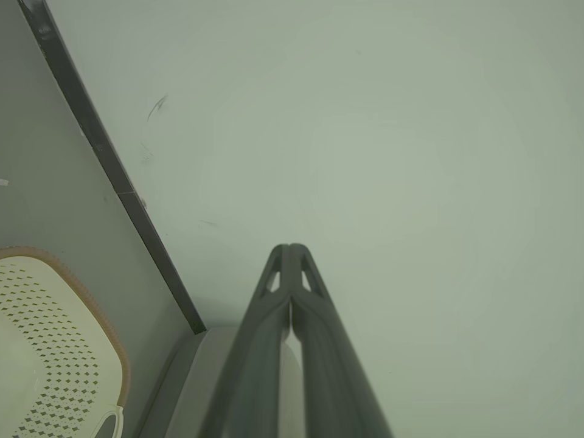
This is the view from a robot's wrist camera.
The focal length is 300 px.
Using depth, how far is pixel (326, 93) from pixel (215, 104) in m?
0.196

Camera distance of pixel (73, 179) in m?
0.566

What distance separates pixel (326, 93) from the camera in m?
0.464

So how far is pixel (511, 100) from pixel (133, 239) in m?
0.789

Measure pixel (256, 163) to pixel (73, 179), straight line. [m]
0.352

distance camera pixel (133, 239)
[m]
0.717

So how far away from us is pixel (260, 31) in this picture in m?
0.445

